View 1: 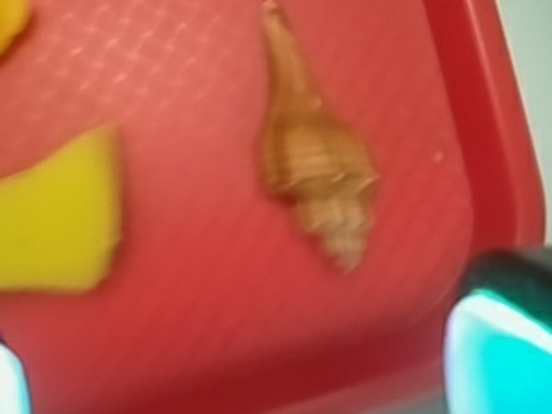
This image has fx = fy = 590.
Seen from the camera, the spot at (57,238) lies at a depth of 18.8 cm.
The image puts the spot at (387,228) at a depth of 21.7 cm.
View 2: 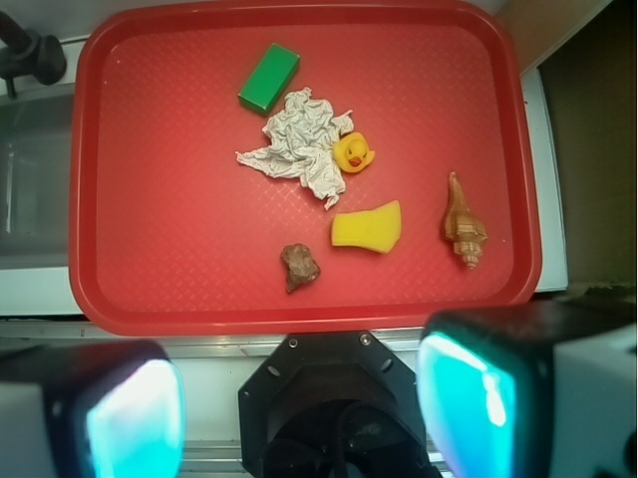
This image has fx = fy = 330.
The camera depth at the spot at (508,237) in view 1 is 20.9 cm.
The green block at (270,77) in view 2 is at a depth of 30.5 cm.
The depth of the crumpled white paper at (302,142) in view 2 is 29.8 cm.
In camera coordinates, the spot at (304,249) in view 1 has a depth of 21.2 cm.
